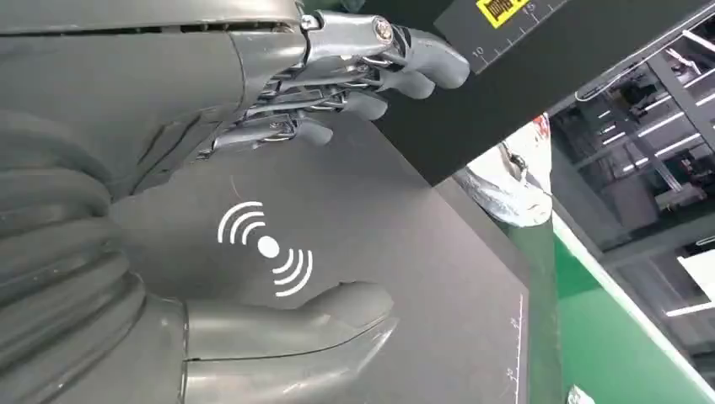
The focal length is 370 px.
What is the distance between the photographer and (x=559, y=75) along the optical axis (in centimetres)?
27.0

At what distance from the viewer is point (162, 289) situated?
0.163m
